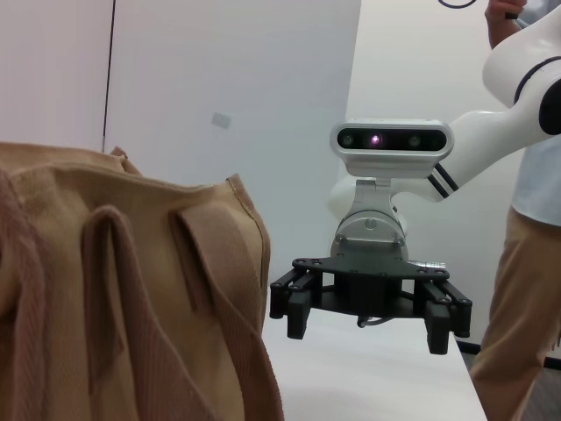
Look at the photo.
Looking from the camera, how much further away is pixel <388, 52> than pixel <517, 216>?
(1) 0.3 m (2) 0.1 m (3) 0.6 m (4) 0.2 m
3
Tell me how far into the scene the person near <526, 264> sits, measured from the camera.
(1) 2.5 m (2) 4.5 m (3) 0.8 m (4) 1.4 m
4
Next, the distance between pixel <461, 67> and pixel <517, 216>.
(1) 0.2 m (2) 0.3 m (3) 0.5 m (4) 0.8 m
4
Next: depth of pixel <546, 203> minus depth of pixel <302, 101>.
(1) 0.2 m (2) 0.4 m (3) 0.1 m (4) 0.3 m
2
